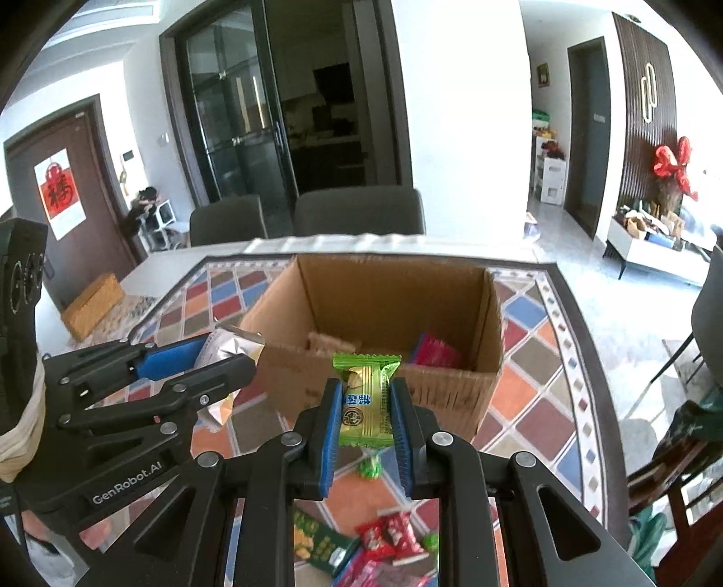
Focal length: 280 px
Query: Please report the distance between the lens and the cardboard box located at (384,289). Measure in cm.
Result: 33
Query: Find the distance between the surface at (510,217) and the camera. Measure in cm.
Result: 126
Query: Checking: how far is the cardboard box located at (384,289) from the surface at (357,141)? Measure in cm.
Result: 319
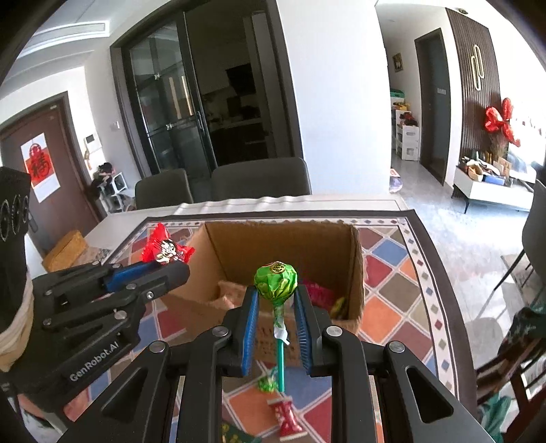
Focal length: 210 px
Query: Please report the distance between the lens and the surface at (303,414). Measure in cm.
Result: 20
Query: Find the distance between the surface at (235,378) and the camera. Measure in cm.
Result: 25
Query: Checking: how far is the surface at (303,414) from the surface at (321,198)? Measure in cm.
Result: 58
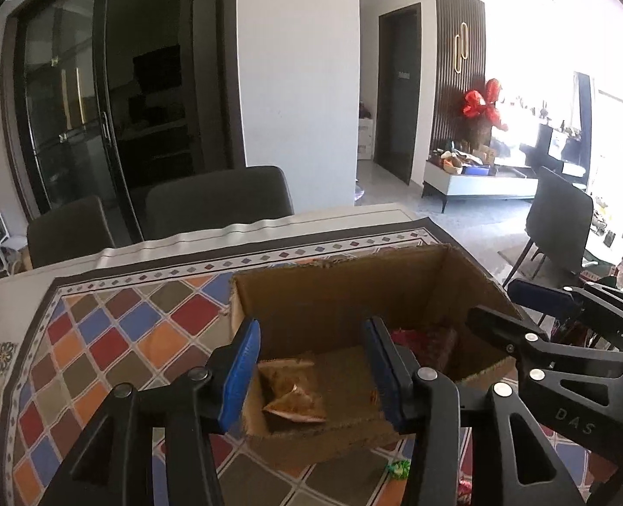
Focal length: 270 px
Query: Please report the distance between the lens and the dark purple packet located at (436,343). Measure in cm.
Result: 27
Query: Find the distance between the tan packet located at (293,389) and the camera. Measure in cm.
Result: 23
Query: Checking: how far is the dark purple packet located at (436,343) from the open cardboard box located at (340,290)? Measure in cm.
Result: 13
